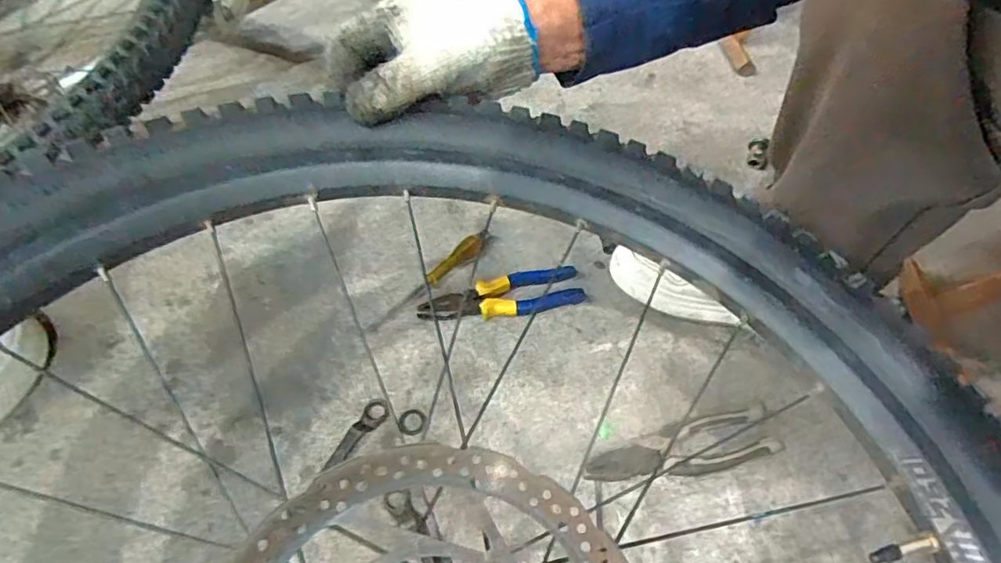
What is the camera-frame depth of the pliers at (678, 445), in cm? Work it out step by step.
Opposite edges: (583, 471), (768, 431)
Physical size across the view ~ 18.6 cm
Apparent size = sqrt((768 - 583)**2 + (471 - 431)**2) = 189 px
Focal length ~ 580 px
Depth = focal length * physical size / apparent size = 580 * 18.6 / 189 = 57.1 cm
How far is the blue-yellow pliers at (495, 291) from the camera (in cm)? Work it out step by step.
Opposite edges: (417, 316), (583, 288)
Physical size across the view ~ 19.9 cm
Apparent size = sqrt((583 - 417)**2 + (316 - 288)**2) = 168 px
Depth = focal length * physical size / apparent size = 580 * 19.9 / 168 = 68.7 cm
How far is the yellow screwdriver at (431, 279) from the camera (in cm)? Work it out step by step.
Opposite edges: (367, 330), (489, 233)
Physical size across the view ~ 19.0 cm
Apparent size = sqrt((489 - 367)**2 + (330 - 233)**2) = 156 px
Depth = focal length * physical size / apparent size = 580 * 19.0 / 156 = 70.6 cm
